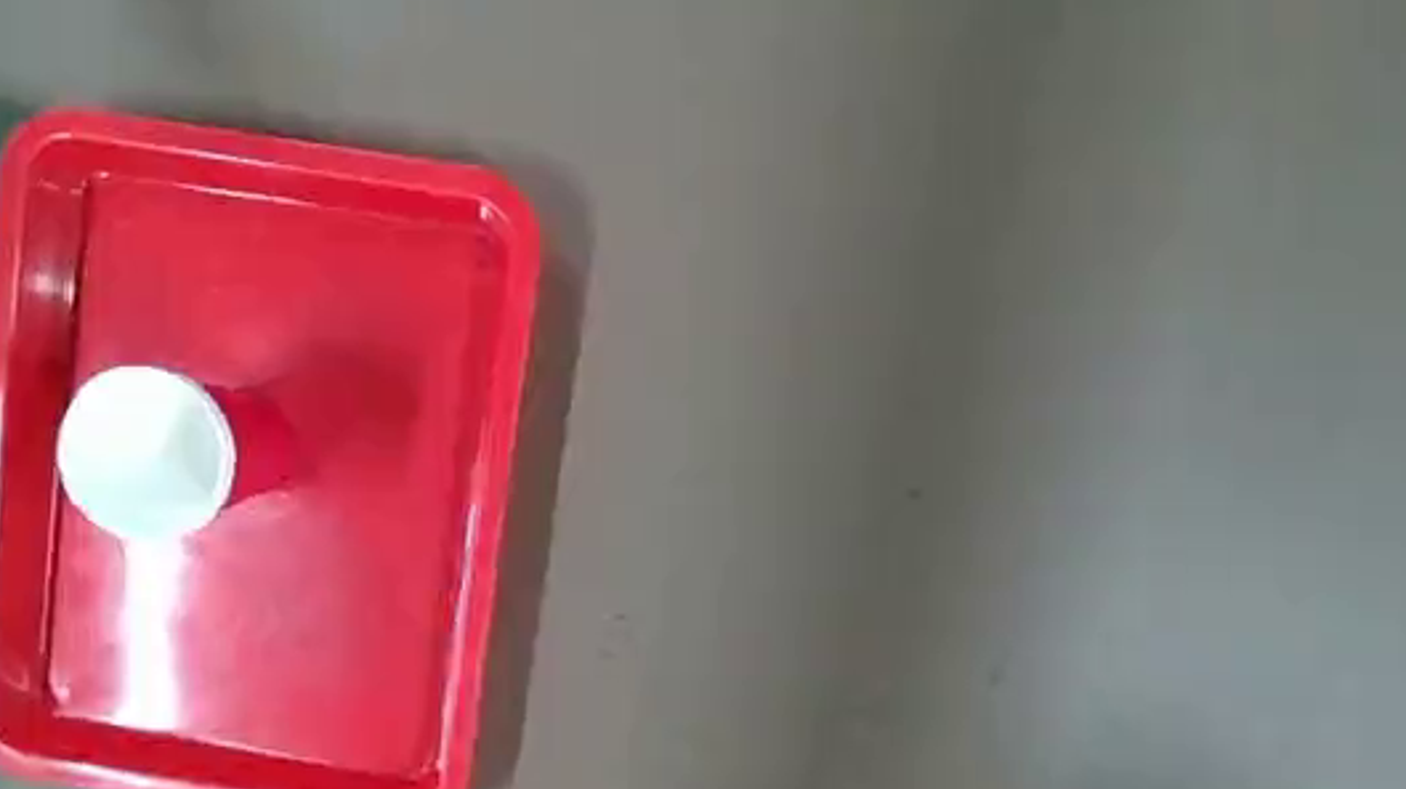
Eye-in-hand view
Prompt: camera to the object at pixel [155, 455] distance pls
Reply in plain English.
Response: Looks like 42.0 centimetres.

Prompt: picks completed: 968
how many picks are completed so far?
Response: 968 picks are completed.

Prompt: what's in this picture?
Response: A red tray with a round white-topped object in it, on a plain grey surface.

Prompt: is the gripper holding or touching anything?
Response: Nothing, no gripper in view.

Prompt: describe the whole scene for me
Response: A shiny red rectangular tray with rounded corners sits on the left of a grey surface. A round white-topped object, possibly a cup, stands inside it next to a bright light reflection. The rest of the surface is mostly bare, with soft shadows and a few small marks.

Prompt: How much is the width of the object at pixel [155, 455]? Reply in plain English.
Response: Around 6.7 centimetres, I'd say.

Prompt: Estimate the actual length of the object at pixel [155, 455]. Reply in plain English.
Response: Estimated 10.8 centimetres.

